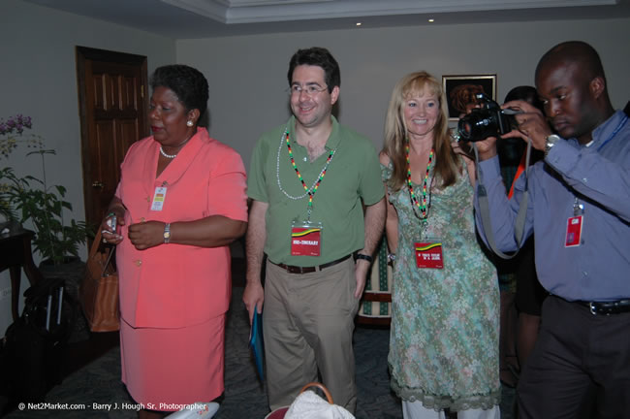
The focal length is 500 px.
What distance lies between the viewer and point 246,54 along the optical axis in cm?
738

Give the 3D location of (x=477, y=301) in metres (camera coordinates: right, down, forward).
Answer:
(0.69, 0.39, 2.12)

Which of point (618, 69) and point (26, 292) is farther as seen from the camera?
point (618, 69)

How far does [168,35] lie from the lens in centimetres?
711

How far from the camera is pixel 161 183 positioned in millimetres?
2055

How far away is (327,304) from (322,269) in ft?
0.49

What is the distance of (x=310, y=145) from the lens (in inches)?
88.4

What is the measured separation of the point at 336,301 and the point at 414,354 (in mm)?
422

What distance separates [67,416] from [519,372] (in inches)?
107

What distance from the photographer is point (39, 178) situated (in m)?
4.88

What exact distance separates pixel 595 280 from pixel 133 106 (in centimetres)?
594

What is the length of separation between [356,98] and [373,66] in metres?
0.50

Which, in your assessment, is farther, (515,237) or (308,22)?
(308,22)

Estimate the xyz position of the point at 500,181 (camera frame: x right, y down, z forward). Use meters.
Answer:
(0.68, -0.10, 1.85)

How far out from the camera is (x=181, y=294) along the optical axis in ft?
6.59

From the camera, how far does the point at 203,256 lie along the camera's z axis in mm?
2057

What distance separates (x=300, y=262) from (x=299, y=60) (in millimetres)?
873

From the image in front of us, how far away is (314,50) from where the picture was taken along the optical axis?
2160mm

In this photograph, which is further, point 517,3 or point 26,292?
point 517,3

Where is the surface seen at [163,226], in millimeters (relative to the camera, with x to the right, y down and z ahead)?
(-590, 66, 1953)

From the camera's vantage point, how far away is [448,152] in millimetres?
2193

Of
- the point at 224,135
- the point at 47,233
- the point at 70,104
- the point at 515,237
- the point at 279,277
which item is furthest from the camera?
the point at 224,135

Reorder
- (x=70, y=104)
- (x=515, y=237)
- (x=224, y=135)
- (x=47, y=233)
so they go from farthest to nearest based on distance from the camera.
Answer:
(x=224, y=135), (x=70, y=104), (x=47, y=233), (x=515, y=237)
